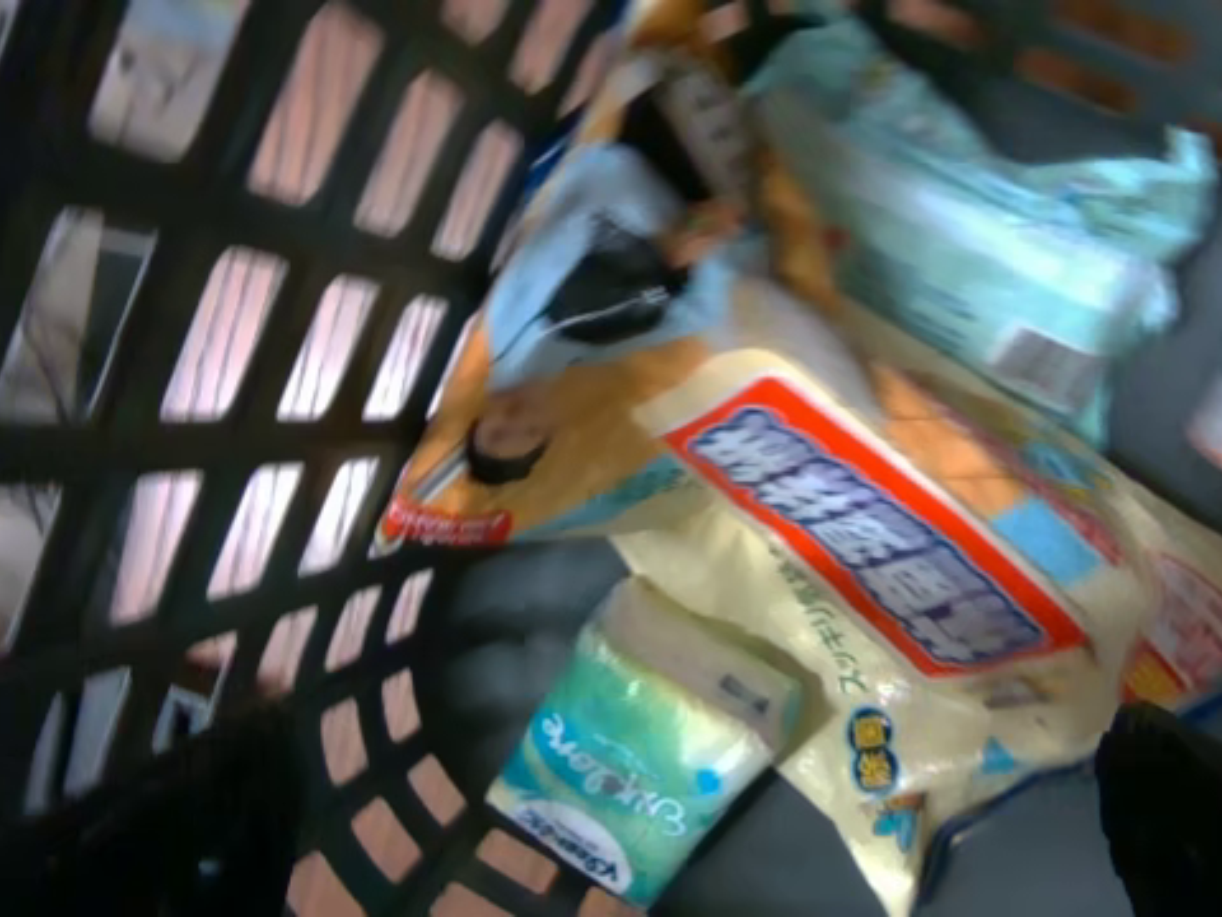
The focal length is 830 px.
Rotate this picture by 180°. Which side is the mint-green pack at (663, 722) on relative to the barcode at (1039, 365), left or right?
Right.

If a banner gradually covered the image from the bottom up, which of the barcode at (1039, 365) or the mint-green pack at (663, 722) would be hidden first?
The mint-green pack.

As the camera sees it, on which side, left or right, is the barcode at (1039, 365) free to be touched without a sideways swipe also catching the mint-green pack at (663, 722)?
Right.

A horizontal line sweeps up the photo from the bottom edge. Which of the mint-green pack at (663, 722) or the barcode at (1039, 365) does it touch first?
The mint-green pack.

